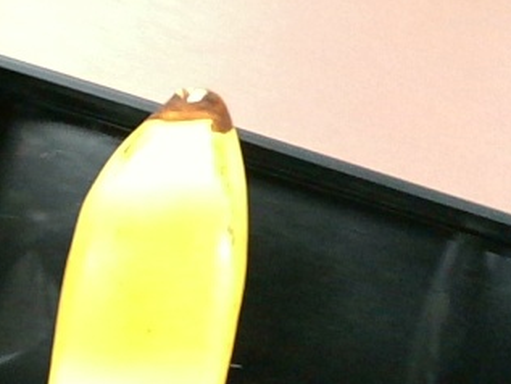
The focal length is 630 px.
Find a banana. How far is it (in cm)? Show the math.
Position in the image: (144, 339)
Edge pixels: (52, 348), (226, 375)
Apparent size = √((226 − 52)² + (375 − 348)²) = 176 px
True size ≈ 3.3 cm
Distance = focal length × true size ÷ apparent size = 630 × 3.3 ÷ 176 = 11.8 cm
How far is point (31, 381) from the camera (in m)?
0.33
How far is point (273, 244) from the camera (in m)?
0.32
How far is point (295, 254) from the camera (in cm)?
31.8
